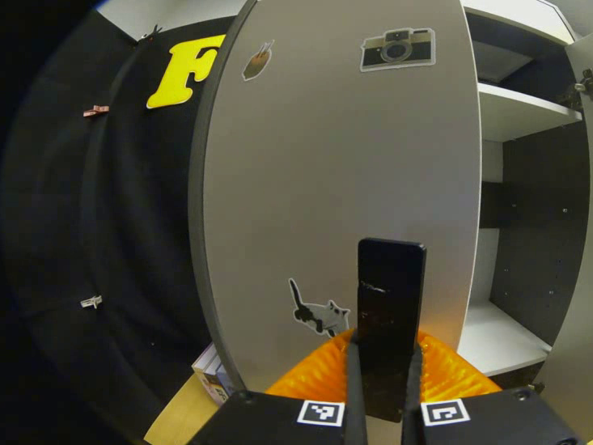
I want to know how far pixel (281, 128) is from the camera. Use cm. It's about 16.5cm away.
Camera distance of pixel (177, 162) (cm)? 62.3cm from the camera.
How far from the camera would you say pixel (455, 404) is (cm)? It's about 5.2cm away.
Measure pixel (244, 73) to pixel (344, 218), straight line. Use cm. Somewhere around 15.4cm.
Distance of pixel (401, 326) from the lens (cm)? 10.2cm or so.
